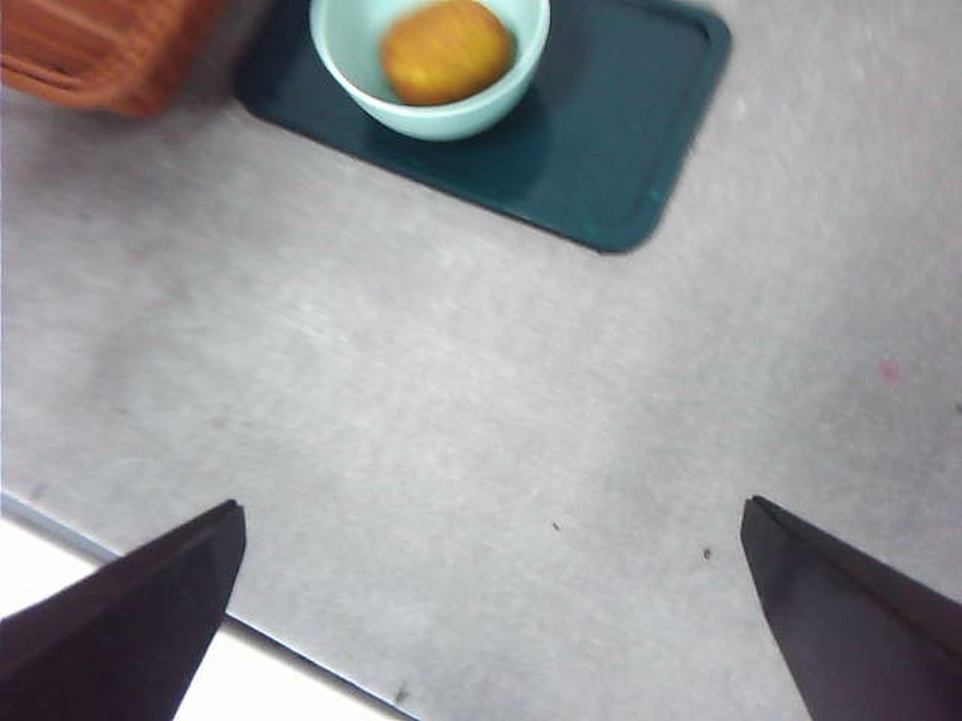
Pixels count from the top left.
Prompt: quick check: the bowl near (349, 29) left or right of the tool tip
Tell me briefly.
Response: Pretty sure it's left.

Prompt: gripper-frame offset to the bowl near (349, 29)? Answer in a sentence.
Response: Shift 0.077 m to the left, 0.105 m up and 0.300 m forward.

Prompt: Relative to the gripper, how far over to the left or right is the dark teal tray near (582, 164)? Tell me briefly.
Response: Probably 0.051 m to the right.

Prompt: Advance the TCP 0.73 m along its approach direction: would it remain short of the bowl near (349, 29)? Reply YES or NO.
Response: NO

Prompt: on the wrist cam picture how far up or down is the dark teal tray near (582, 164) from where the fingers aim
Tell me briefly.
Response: Around 0.035 m up, I think.

